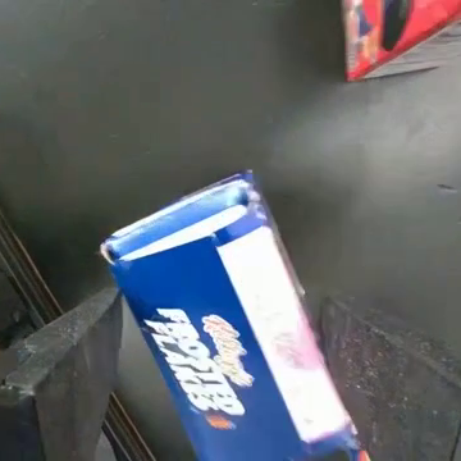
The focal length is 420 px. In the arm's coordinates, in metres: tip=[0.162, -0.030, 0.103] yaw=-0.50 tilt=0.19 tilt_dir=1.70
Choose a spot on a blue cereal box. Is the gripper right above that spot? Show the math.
Blue cereal box: pixel (201, 269)
Where the gripper would land: (222, 306)
Offset right in the image ≈ -0.005 m
Offset up in the image ≈ 0.013 m
Image right, in the arm's axes = (cos(yaw), sin(yaw)) = (cos(-0.50), sin(-0.50)) = (0.878, -0.479)
Image up, in the arm's axes = (-sin(yaw), cos(yaw)) = (0.479, 0.878)
Move = offset right × image right + offset up × image up = -0.005 × (0.878, -0.479) + 0.013 × (0.479, 0.878) = (0.002, 0.014) m
Target = tip + move = (0.162, -0.030) + (0.002, 0.014) = (0.164, -0.016) m
Distance to move = √(0.002² + 0.014²) = 0.014 m
Lined up (within 0.02 m)? 0.014 < 0.02, so yes
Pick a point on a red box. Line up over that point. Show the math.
Red box: pixel (406, 33)
Where the gripper would land: (222, 306)
Offset right in the image ≈ 0.054 m
Offset up in the image ≈ 0.075 m
Image right, in the arm's axes = (cos(yaw), sin(yaw)) = (cos(-0.50), sin(-0.50)) = (0.878, -0.479)
Image up, in the arm's axes = (-sin(yaw), cos(yaw)) = (0.479, 0.878)
Move = offset right × image right + offset up × image up = 0.054 × (0.878, -0.479) + 0.075 × (0.479, 0.878) = (0.083, 0.040) m
Target = tip + move = (0.162, -0.030) + (0.083, 0.040) = (0.245, 0.010) m
Distance to move = √(0.083² + 0.040²) = 0.092 m
Lined up to begin with (within 0.02 m)? 0.092 ≥ 0.02, so no
